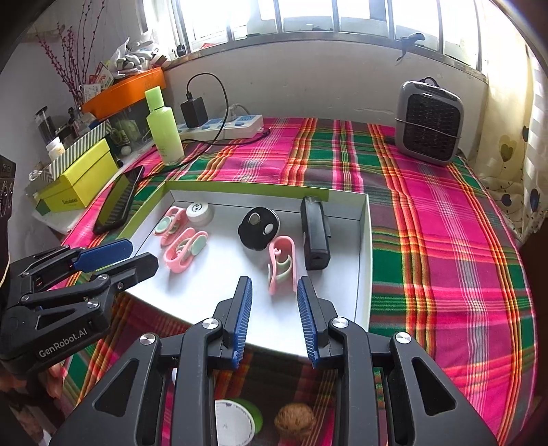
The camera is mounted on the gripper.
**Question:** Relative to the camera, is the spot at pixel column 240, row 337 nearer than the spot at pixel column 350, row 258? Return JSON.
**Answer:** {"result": true}

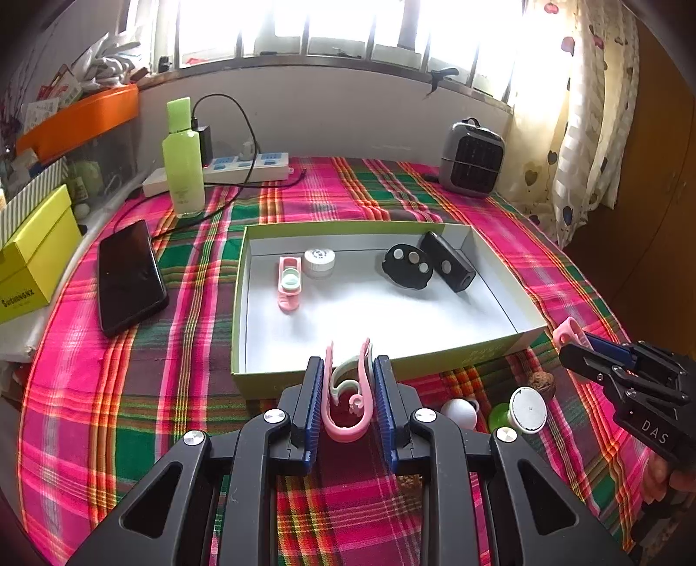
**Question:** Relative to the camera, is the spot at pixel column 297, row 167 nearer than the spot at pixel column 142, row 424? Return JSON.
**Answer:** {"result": false}

